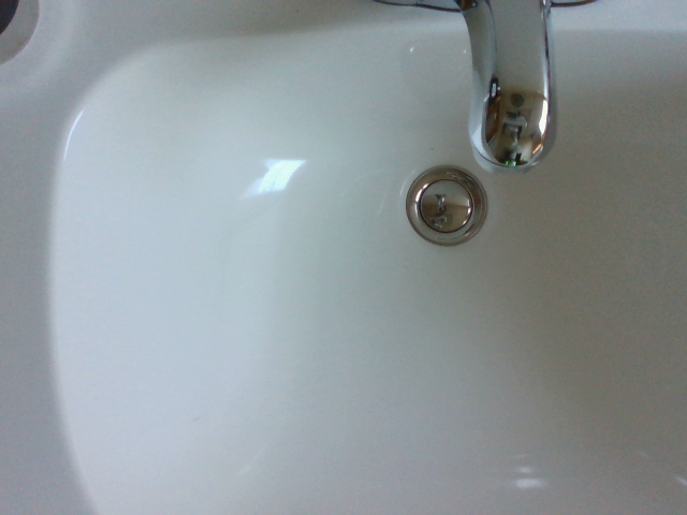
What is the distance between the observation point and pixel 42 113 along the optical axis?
32.7cm

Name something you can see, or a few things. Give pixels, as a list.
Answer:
- drain (444, 206)
